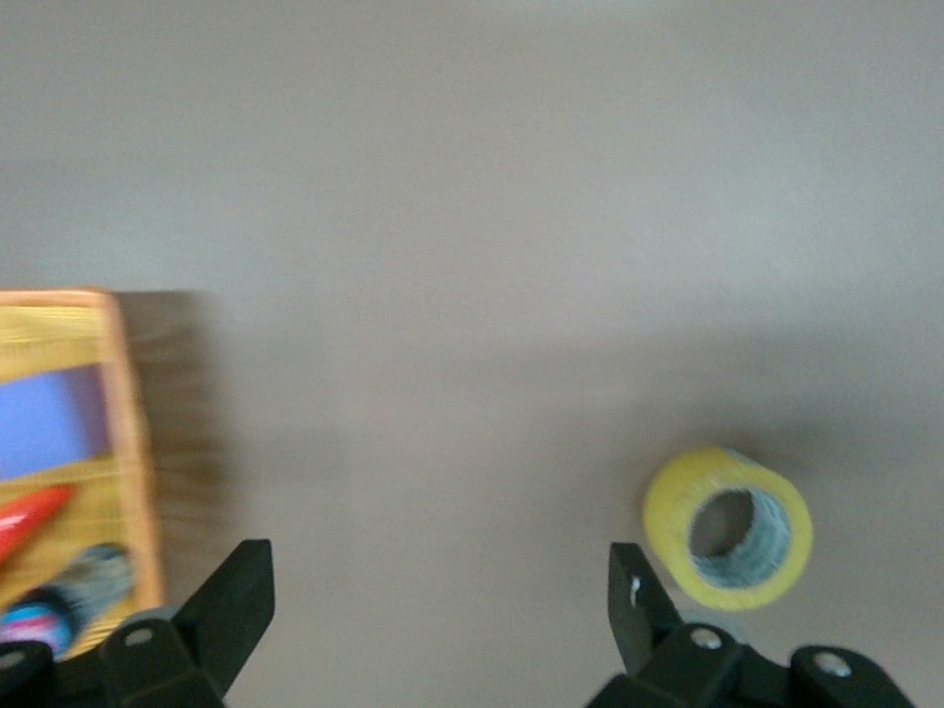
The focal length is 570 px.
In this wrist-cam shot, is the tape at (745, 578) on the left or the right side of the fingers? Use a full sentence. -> Compared with the jaws, the tape at (745, 578) is off to the right.
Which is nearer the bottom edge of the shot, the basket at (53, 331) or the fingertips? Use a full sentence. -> The fingertips are closer to the bottom edge than the basket at (53, 331).
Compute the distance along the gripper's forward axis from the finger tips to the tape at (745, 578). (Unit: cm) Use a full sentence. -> The approach depth from the fingertips to the tape at (745, 578) is about 24.7 cm.
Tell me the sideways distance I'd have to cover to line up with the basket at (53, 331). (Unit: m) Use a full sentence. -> The left/right gap between the gripper fingers and the basket at (53, 331) measures 0.285 m left.
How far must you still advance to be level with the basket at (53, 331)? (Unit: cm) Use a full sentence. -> Along the gripper's pointing direction, the basket at (53, 331) lies ahead of the fingertips by 23.7 cm.
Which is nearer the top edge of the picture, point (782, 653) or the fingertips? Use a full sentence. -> The fingertips are nearer the top of the picture than point (782, 653).
